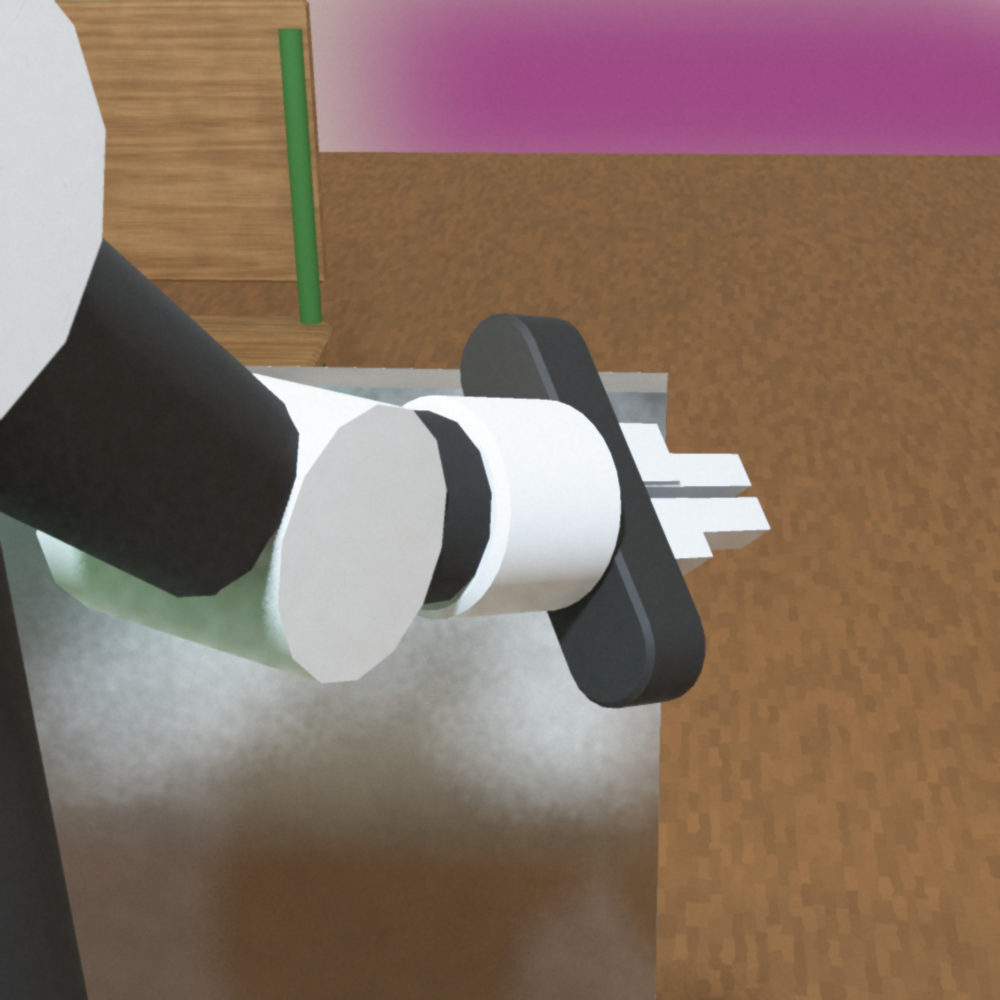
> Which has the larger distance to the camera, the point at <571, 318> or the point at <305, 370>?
The point at <571, 318>.
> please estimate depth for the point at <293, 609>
0.48 m.
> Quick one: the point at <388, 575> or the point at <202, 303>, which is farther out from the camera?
The point at <202, 303>.
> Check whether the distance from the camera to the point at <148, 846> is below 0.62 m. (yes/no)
No.
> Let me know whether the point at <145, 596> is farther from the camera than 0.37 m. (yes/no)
Yes.
